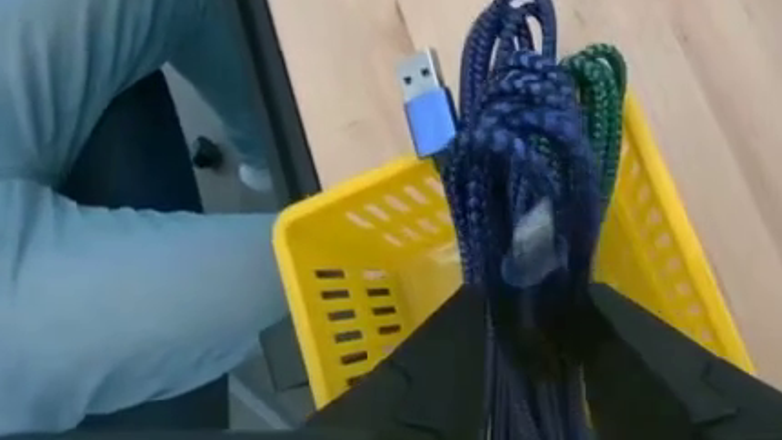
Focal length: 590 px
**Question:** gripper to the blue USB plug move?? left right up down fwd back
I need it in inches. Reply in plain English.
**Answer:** In the tool frame, the blue USB plug is offset from the fingertips by 1.0 in to the left, 1.0 in up and 2.6 in forward.

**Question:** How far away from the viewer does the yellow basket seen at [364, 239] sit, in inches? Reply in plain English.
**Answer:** Judging by eye, the yellow basket is 7.9 in from the camera.

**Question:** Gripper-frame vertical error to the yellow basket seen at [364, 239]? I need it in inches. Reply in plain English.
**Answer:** The up/down move of the end effector in its own frame that lines it up with the yellow basket seen at [364, 239] is 1.0 in down.

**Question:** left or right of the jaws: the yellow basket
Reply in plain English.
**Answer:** Compared with the jaws, the yellow basket is off to the left.

